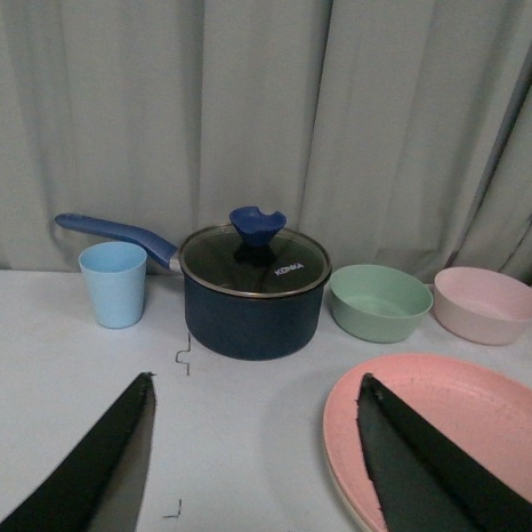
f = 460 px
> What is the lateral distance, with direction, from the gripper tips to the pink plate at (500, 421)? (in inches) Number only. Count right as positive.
+10.5
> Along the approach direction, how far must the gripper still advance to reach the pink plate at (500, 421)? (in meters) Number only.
0.221
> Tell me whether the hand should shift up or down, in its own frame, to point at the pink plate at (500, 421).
down
